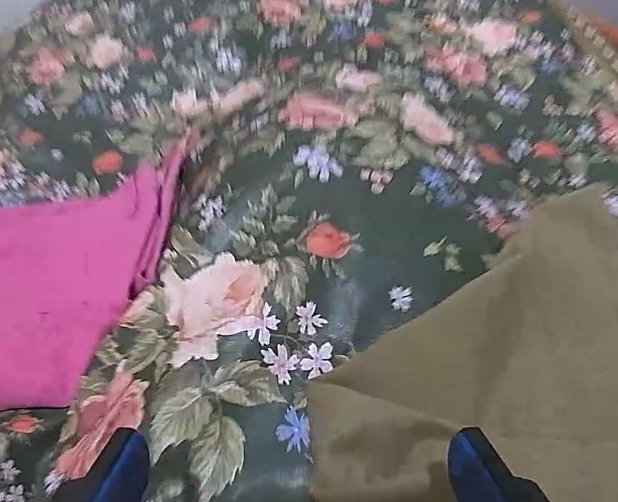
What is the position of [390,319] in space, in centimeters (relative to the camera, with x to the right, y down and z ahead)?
(3.4, 2.8, 18.8)

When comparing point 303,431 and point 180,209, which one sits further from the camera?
point 180,209

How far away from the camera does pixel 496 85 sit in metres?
0.348

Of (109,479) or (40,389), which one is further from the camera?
(40,389)

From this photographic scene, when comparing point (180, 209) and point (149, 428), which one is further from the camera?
point (180, 209)

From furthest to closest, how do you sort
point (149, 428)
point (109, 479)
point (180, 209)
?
point (180, 209), point (149, 428), point (109, 479)

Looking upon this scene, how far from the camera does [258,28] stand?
45.0cm

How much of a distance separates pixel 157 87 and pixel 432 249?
13.54 inches

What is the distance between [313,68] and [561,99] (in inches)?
8.40

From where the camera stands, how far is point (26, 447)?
233mm

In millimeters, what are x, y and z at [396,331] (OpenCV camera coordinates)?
(36, 32, 179)

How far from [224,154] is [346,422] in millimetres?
181

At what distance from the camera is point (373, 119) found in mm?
263

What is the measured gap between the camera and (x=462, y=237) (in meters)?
0.212

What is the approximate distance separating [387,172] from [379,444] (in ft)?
0.438

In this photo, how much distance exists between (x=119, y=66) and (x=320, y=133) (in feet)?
0.991

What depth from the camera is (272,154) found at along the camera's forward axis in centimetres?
24.1

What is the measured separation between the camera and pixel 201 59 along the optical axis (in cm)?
43.1

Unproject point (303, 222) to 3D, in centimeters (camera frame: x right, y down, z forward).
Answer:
(-0.3, -1.3, 20.6)

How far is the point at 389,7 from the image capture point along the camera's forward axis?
43.1cm

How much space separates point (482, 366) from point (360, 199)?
0.309ft

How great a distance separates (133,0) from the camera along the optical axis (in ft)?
1.481

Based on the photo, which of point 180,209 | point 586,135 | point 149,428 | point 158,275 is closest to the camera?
point 149,428
